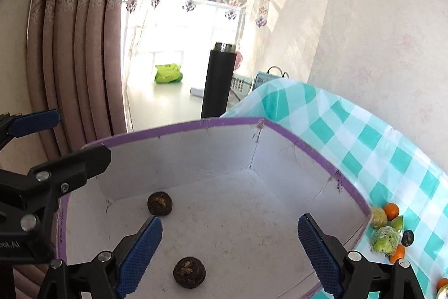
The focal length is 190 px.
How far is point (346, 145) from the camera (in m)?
0.416
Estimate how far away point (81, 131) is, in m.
0.531
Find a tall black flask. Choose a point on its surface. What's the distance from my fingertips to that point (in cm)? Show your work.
Where the fingertips would meet: pixel (232, 219), depth ~ 12.9 cm
Tall black flask: pixel (219, 82), depth ~ 42.9 cm
Forward = object depth - fingertip depth = 42.9 - 12.9 = 30.0 cm
Right of the fingertips ~ -2.9 cm
Down from the fingertips ~ -24.1 cm
Distance = sqrt(forward**2 + right**2 + down**2) = sqrt(30.0**2 + (-2.9)**2 + (-24.1)**2) = 38.6 cm
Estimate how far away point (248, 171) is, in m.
0.384
